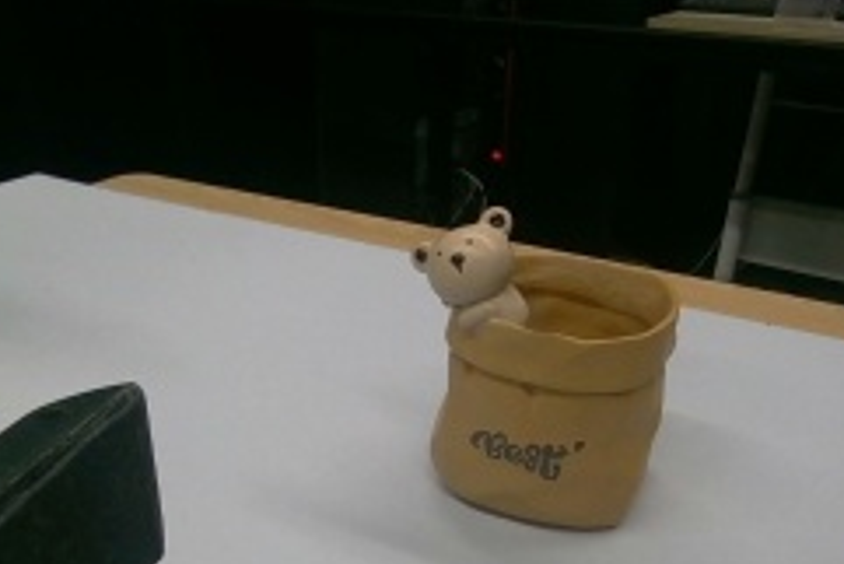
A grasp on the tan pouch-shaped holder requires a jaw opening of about 7.1 centimeters.
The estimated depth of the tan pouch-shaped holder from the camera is 24.0 centimeters.
